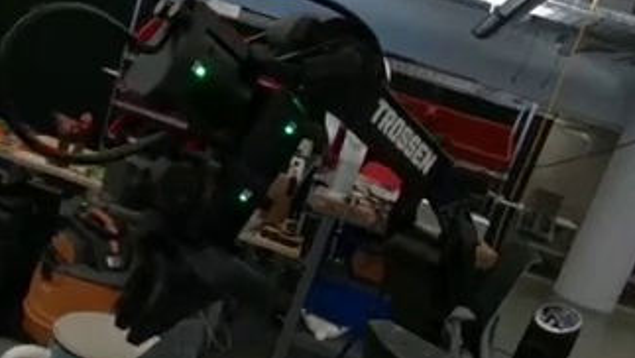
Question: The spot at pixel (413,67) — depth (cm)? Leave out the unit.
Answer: 489

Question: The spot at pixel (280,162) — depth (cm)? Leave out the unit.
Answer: 46

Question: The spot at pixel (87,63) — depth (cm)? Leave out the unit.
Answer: 399

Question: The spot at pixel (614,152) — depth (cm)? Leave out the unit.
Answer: 541

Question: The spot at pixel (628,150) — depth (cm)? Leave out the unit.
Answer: 544

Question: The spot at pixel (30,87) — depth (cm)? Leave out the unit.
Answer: 392

